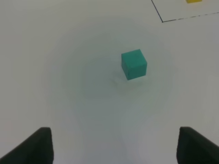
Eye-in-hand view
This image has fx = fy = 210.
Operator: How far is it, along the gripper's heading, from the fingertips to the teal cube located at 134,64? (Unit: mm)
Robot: 273
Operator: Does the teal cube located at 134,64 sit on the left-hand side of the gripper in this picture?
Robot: No
